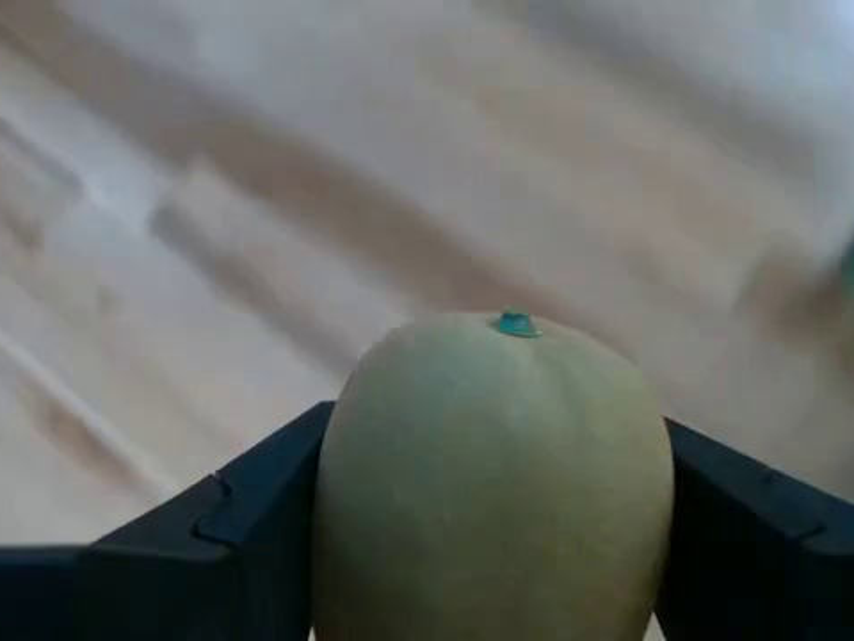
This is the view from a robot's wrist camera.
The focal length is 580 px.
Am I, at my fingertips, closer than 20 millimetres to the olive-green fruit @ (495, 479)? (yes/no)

No.

